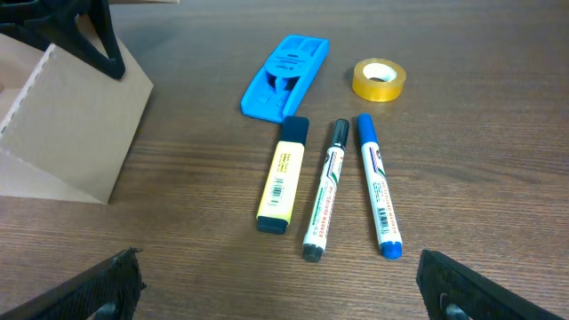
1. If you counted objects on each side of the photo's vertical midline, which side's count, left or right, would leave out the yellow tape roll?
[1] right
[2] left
2
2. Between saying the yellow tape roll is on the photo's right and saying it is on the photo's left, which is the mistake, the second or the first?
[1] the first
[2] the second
2
